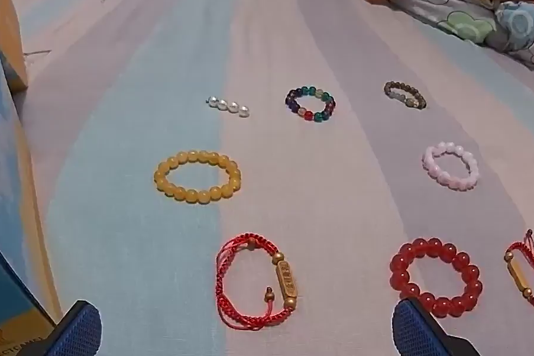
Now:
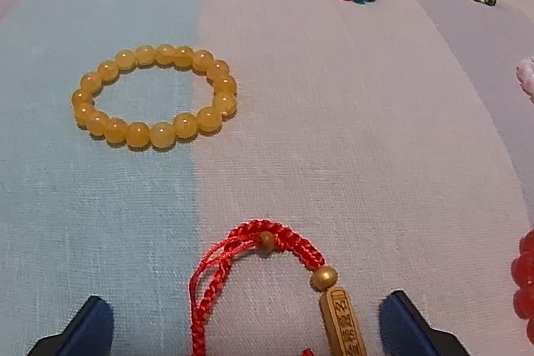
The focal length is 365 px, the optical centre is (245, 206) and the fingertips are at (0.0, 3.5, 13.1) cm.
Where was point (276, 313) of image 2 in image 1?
[255, 273]
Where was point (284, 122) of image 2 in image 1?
[264, 193]
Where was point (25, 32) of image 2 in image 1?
[110, 128]
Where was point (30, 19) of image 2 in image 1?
[111, 120]
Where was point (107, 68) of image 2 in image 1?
[172, 161]
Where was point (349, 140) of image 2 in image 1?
[297, 202]
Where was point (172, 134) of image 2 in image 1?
[208, 196]
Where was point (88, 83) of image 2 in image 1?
[162, 168]
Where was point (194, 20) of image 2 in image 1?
[218, 136]
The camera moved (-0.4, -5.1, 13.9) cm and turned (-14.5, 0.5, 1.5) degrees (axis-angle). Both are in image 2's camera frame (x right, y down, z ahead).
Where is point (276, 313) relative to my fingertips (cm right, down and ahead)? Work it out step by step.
In image 1: (255, 273)
Lens distortion: small
With the camera's turn undone = (255, 273) rotated by (14.5, -0.5, -1.5) degrees = (252, 180)
Disparity in y = 180 - 313 = -133 px
Pixels from centre = 180 - 206 = -26 px
Depth = (focal length * move down - pixels from centre * move ahead) / disparity = (365 * (-5.1) - (-26) * 13.9) / (-133) = (-1861.5 - (-361.4)) / (-133) = -1500.1 / (-133) = 11.3 cm
Right of the camera = (x - centre x) * depth / focal length = (276 - 245) * 11.3 / 365 = 1.0 cm
Down from the camera = (y - centre y) * depth / focal length = (313 - 206) * 11.3 / 365 = 3.3 cm
Offset = (right, down, depth) - fingertips = (1.0, 3.3, 11.3) - (0.0, 3.5, 13.1) = (1.0, -0.2, -1.8) cm
Between the fingers? yes
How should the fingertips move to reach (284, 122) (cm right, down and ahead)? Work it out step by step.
In image 1: (264, 193)
Lens distortion: small
With the camera's turn undone = (264, 193) rotated by (14.5, -0.5, -1.5) degrees = (260, 97)
Disparity in y = 97 - 122 = -25 px
Pixels from centre = 97 - 206 = -109 px
Depth = (focal length * move down - pixels from centre * move ahead) / disparity = (365 * (-5.1) - (-109) * 13.9) / (-25) = (-1861.5 - (-1515.1)) / (-25) = -346.4 / (-25) = 13.9 cm
Right of the camera = (x - centre x) * depth / focal length = (284 - 245) * 13.9 / 365 = 1.5 cm
Down from the camera = (y - centre y) * depth / focal length = (122 - 206) * 13.9 / 365 = -3.2 cm
Offset = (right, down, depth) - fingertips = (1.5, -3.2, 13.9) - (0.0, 3.5, 13.1) = (1.5, -6.7, 0.8) cm
Between the fingers? no
